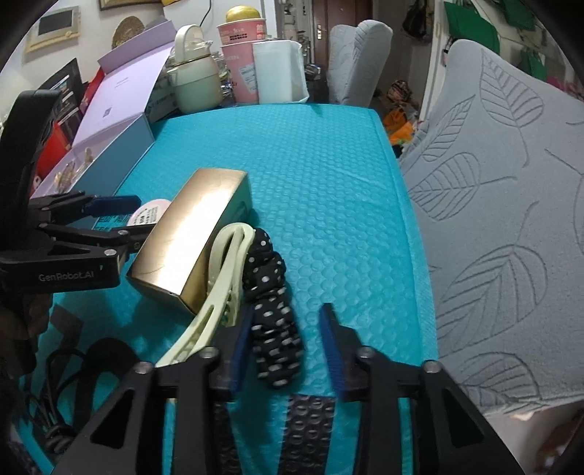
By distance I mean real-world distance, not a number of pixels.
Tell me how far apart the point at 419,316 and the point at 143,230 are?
0.186 metres

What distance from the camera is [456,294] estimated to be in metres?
0.162

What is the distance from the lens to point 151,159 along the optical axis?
0.834 feet

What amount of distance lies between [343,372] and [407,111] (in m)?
2.003

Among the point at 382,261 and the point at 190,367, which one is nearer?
the point at 190,367

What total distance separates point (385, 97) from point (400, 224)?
7.552ft

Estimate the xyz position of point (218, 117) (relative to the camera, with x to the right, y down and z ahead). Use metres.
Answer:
(-0.107, -0.205, 0.295)

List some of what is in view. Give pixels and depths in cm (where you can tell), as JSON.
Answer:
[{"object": "white container", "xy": [279, 71], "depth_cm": 27.2}, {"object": "cream hair clip", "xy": [223, 278], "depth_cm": 11.4}, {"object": "grey leaf-pattern chair", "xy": [504, 205]}, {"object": "black polka-dot hair tie", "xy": [272, 303]}, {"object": "pale green jug", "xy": [195, 77], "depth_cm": 29.0}]

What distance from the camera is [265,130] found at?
0.255 m

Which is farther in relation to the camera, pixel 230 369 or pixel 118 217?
pixel 118 217

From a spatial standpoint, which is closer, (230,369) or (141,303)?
(230,369)

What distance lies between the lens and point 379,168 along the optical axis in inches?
7.68

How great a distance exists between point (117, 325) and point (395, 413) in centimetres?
17.6

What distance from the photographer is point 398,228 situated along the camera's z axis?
0.506 feet

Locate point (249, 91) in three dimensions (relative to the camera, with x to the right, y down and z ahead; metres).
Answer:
(-0.068, -0.281, 0.324)

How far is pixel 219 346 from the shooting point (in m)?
0.080

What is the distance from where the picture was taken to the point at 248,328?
0.307 ft

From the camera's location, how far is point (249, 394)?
0.102 meters
